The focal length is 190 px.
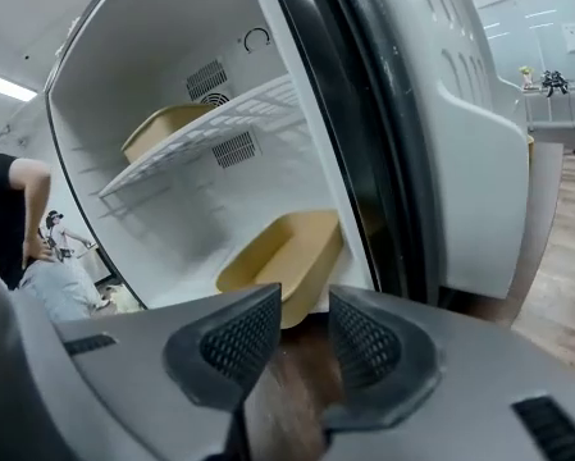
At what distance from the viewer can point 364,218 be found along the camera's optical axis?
0.356ft

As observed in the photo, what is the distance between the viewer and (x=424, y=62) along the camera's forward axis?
5.5cm

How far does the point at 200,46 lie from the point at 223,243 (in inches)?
16.20

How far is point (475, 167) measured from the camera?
68 millimetres

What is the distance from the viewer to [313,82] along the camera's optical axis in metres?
0.10

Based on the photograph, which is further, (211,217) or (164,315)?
(211,217)

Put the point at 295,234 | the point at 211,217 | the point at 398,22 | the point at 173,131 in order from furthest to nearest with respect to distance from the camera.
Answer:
the point at 211,217 > the point at 295,234 > the point at 173,131 > the point at 398,22

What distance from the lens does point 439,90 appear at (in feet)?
0.20

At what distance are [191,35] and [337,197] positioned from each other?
14.56 inches

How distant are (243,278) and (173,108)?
23.9 centimetres

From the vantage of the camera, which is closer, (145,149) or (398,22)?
(398,22)

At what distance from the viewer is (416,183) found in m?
0.08

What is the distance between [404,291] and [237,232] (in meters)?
0.37

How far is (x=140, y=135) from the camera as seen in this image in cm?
22.0

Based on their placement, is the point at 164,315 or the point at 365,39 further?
the point at 164,315

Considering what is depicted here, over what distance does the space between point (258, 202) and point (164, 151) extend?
0.704 feet

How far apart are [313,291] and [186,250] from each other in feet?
1.10

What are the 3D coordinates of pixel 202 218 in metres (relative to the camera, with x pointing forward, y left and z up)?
(0.453, 0.203, 0.025)

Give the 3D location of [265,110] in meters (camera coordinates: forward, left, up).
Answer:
(0.218, 0.031, 0.152)

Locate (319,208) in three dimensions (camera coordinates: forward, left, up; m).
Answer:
(0.371, -0.062, 0.043)

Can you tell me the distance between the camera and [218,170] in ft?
1.26

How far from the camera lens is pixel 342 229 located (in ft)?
0.79

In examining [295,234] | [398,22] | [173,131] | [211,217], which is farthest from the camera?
[211,217]
